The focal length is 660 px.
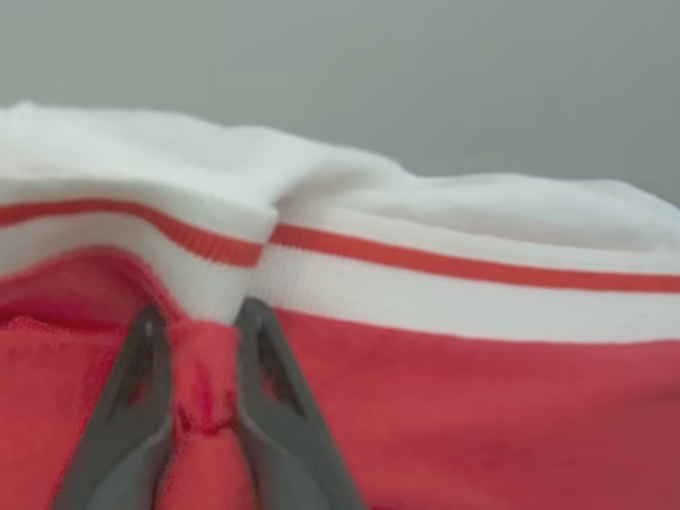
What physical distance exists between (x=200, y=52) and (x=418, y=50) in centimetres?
17.4

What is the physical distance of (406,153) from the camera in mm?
591

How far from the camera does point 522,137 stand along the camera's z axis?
1.883 feet

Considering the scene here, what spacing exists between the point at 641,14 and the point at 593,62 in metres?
0.04

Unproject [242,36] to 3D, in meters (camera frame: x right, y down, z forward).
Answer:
(-0.078, -0.175, 0.526)

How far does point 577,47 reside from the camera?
20.39 inches

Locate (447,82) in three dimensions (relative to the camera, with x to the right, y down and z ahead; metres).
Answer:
(0.082, -0.136, 0.544)

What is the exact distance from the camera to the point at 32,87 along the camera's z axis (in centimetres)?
55.5

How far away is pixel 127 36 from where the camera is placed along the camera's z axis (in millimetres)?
530

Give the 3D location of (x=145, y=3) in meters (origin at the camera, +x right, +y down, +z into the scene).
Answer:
(-0.155, -0.202, 0.510)

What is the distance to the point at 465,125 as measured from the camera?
0.57 metres

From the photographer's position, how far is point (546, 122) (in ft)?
1.85

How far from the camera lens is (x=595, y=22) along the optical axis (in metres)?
0.51

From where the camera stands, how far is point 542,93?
1.791ft
